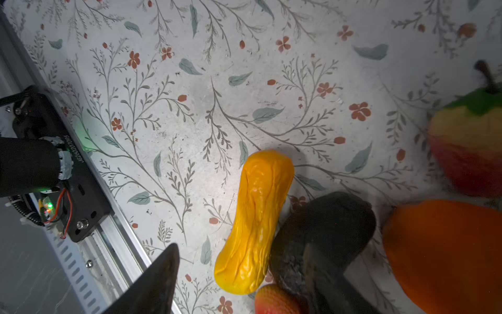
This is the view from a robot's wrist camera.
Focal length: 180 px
Query: What's the approach-axis offset to the dark avocado near (334,217) from the fingertips (m)?
Result: about 0.031 m
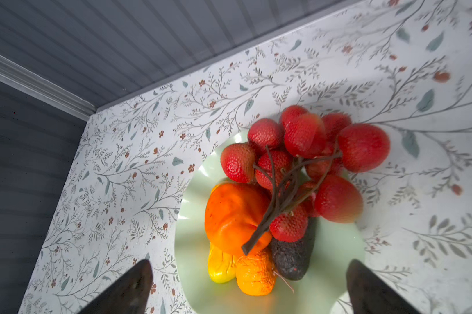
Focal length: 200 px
Query: What's the approach-axis offset to the pale green fruit bowl near (253,312) from the fingertips (m)?
Result: about 0.057 m
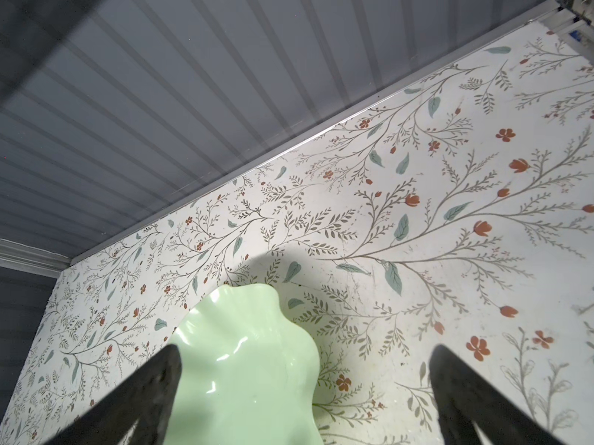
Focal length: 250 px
Query: What's the approach-axis offset to the bowl near (248,366) from the fingertips (m)?
Result: about 0.134 m
